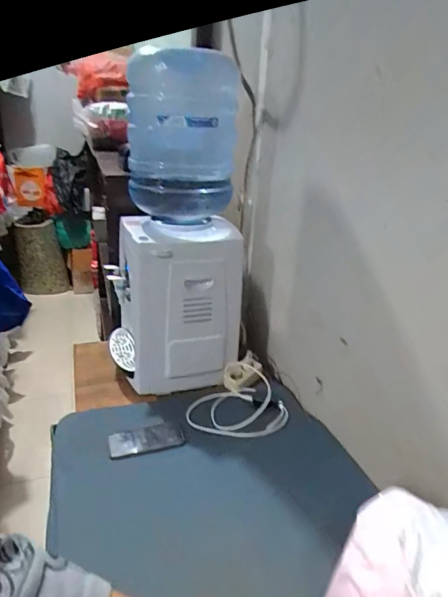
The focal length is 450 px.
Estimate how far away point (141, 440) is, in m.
1.014
